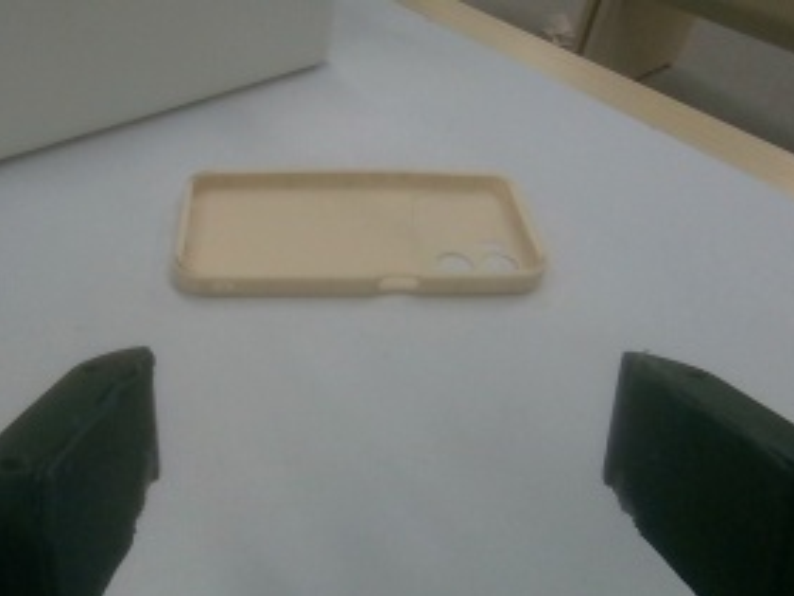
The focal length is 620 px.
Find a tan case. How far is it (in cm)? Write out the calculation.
Pixel: (358, 231)
Edges: (177, 234), (534, 234)
Size in the image = 534 - 177 = 357 px
Actual size: about 17.0 cm
Depth = focal length * actual size / size in the image = 620 * 17.0 / 357 = 29.5 cm
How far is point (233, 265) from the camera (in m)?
0.280
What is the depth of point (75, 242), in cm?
28.5
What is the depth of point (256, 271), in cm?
27.9
